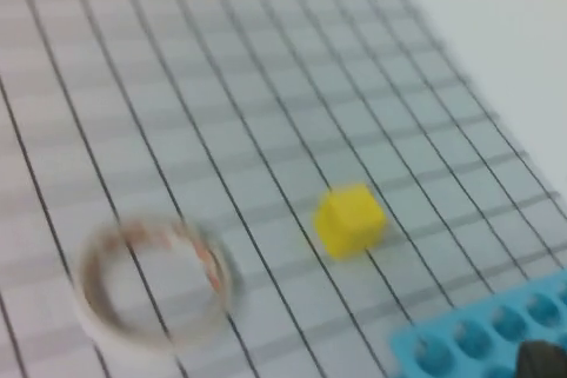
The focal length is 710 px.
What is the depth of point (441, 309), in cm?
55.0
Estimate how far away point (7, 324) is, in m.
0.417
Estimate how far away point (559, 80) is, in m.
0.663
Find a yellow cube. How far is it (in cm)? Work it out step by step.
Location: (351, 220)
Edges: (318, 234), (378, 204)
Apparent size = √((378 - 318)² + (234 - 204)²) = 67 px
Actual size ≈ 5.2 cm
Distance from the camera = focal length × actual size / apparent size = 710 × 5.2 / 67 = 55.1 cm
